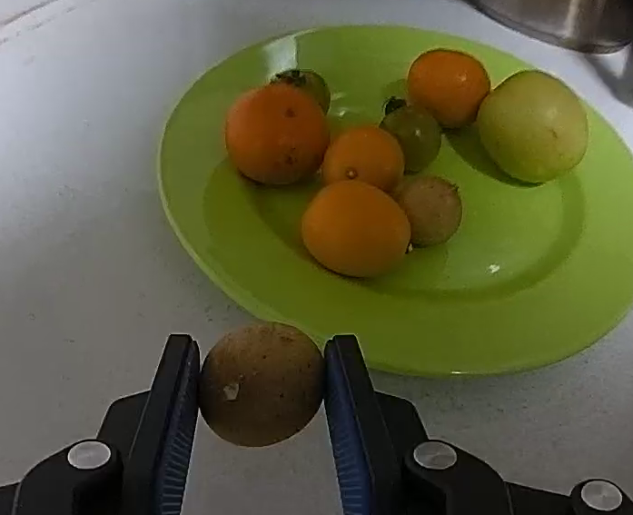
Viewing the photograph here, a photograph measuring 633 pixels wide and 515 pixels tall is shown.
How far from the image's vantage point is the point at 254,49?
27.9 centimetres

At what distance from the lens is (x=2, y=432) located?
0.15 metres

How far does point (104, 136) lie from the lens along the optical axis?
25.5 cm

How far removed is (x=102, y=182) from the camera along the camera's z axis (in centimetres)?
23.5

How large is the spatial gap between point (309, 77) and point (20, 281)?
0.15 meters

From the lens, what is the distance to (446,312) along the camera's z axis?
0.19 metres

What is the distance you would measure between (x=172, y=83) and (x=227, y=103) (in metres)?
0.06

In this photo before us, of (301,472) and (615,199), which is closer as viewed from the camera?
(301,472)

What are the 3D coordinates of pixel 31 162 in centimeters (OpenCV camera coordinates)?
(-13.6, -4.4, 24.1)

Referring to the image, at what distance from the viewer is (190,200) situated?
0.20 metres

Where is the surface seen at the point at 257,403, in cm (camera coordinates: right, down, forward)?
(-1.2, 3.0, 11.0)

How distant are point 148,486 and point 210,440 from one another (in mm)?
95

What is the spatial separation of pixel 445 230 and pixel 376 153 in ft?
0.13

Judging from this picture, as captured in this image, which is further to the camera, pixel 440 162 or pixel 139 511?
pixel 440 162

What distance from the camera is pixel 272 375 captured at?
112 millimetres

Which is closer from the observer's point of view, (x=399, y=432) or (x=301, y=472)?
(x=399, y=432)

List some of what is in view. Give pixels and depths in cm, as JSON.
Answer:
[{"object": "small brown fruit", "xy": [262, 385], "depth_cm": 11.1}, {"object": "yellow-green fruit", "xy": [531, 126], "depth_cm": 21.6}, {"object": "green plate", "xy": [586, 311], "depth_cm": 18.2}]

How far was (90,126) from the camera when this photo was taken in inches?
10.26
